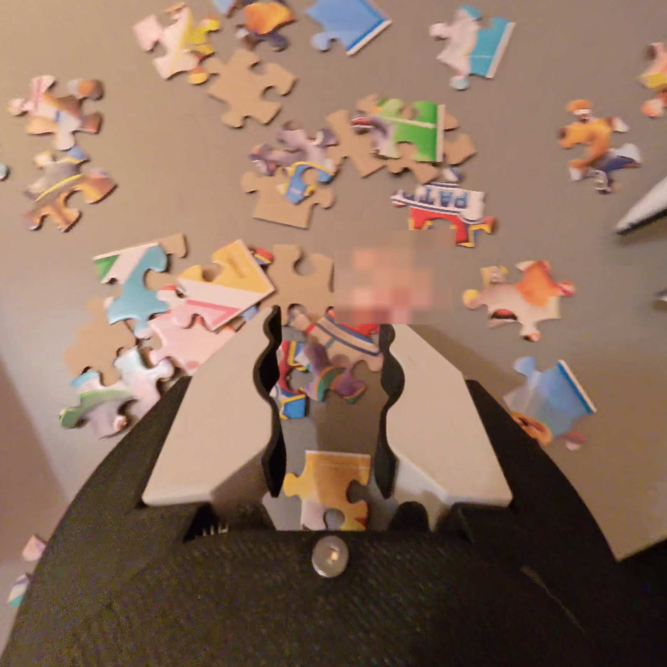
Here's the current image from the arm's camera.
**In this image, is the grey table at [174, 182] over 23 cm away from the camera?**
no

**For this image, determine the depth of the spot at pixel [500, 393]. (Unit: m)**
Roughly 0.162 m.

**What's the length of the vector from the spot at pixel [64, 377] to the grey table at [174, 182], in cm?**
Somewhere around 11.9 cm.

